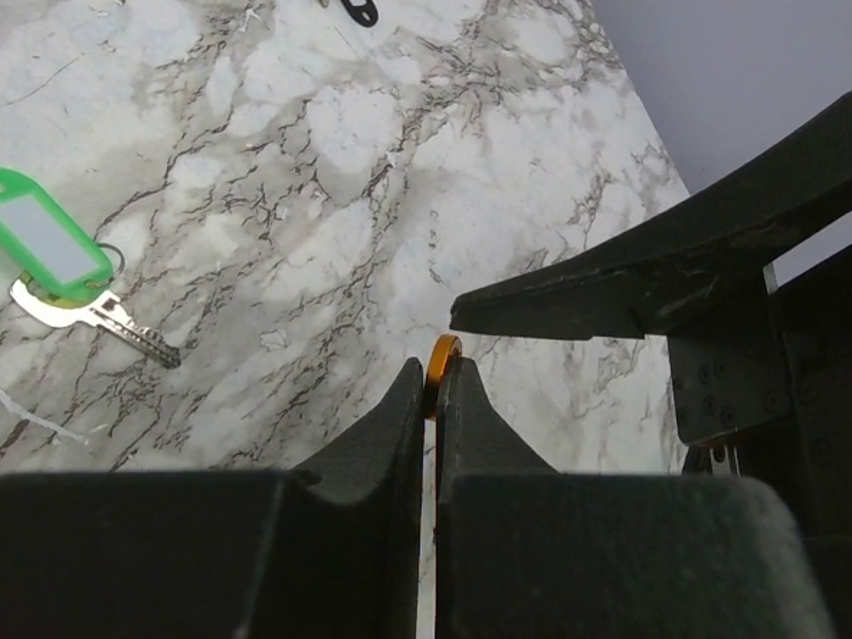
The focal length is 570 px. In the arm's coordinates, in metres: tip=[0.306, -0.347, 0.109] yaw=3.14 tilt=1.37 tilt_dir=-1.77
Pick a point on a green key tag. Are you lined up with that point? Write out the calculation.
Green key tag: pixel (39, 235)
Going straight down, the gripper lands at: (268, 425)
Offset right in the image ≈ -0.085 m
Offset up in the image ≈ 0.044 m
Image right, in the arm's axes = (cos(yaw), sin(yaw)) = (cos(3.14), sin(3.14)) = (-1.000, 0.002)
Image up, in the arm's axes = (-sin(yaw), cos(yaw)) = (-0.002, -1.000)
Move = offset right × image right + offset up × image up = -0.085 × (-1.000, 0.002) + 0.044 × (-0.002, -1.000) = (0.085, -0.044) m
Goal = tip + move = (0.306, -0.347) + (0.085, -0.044) = (0.391, -0.391) m
Length of the move = √(0.085² + (-0.044)²) = 0.096 m
Lined up (within 0.02 m)? 0.096 ≥ 0.02, so no
